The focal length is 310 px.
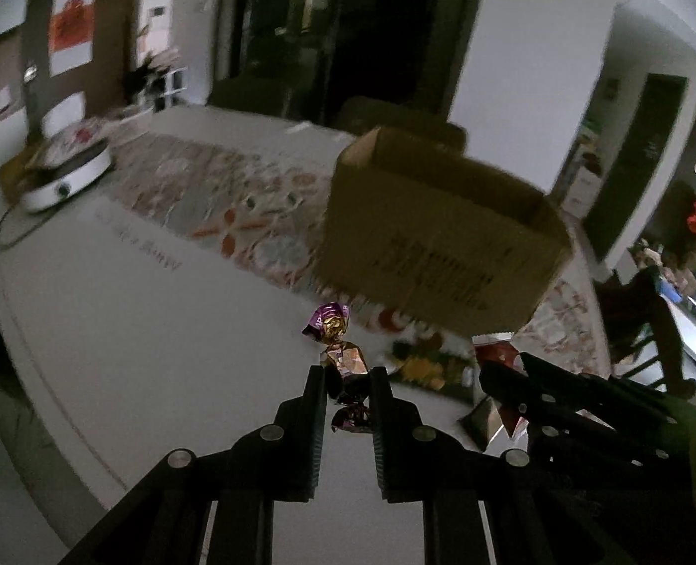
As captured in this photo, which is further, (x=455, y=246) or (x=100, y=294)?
(x=100, y=294)

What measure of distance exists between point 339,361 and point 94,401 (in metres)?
0.256

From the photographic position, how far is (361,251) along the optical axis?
0.298 meters

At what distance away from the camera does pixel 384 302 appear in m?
0.332

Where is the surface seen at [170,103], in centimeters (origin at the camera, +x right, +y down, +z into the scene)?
(-122.8, -127.2, 161.5)

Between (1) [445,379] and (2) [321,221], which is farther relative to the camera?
(2) [321,221]

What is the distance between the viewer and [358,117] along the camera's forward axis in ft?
2.515

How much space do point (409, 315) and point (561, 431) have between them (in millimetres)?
241

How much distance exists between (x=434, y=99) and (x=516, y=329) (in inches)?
57.12

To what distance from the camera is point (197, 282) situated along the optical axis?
0.320m

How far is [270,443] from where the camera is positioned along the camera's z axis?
73 mm

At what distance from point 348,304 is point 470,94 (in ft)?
4.327

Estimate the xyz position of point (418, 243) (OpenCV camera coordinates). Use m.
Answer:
(0.063, -0.035, 0.267)

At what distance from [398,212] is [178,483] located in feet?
0.798

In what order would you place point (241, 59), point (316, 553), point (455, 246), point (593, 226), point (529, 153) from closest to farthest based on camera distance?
1. point (316, 553)
2. point (455, 246)
3. point (529, 153)
4. point (241, 59)
5. point (593, 226)

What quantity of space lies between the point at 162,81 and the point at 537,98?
2233 millimetres

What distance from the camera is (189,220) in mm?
400

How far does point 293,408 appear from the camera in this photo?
0.091 metres

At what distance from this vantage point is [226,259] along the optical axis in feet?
1.163

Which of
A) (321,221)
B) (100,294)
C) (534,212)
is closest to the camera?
(100,294)

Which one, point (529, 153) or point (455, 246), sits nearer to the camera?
point (455, 246)

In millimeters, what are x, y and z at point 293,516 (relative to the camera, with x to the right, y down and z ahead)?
(-40, 169, 173)

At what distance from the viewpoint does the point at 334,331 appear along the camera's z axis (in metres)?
0.128
